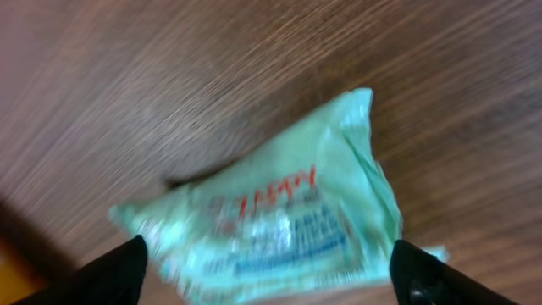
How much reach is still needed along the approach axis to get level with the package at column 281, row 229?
About 2.1 cm along the axis.

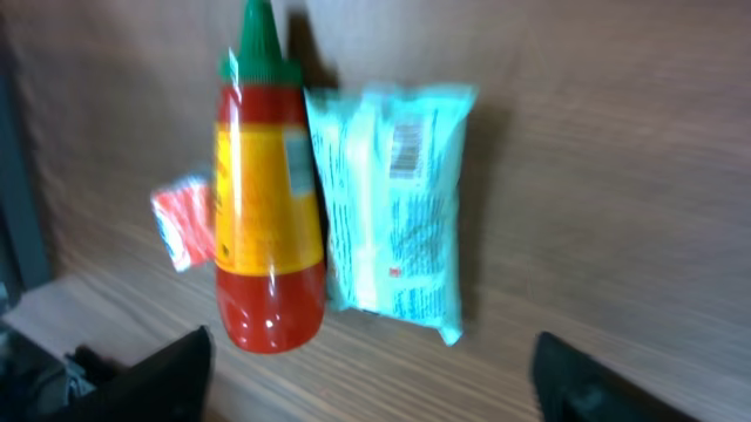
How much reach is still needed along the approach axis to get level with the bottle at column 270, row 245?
About 9.4 cm along the axis.

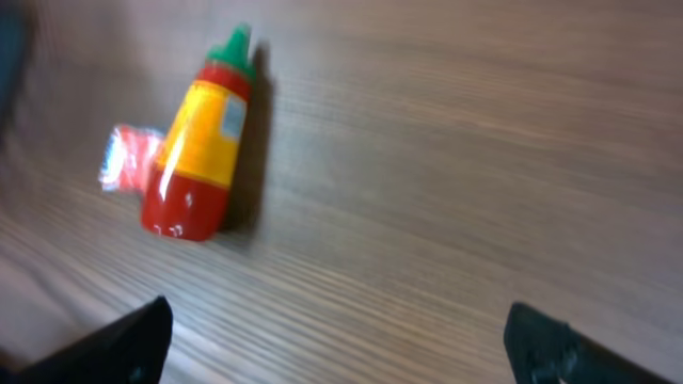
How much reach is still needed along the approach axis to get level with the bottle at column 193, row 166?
About 16.9 cm along the axis.

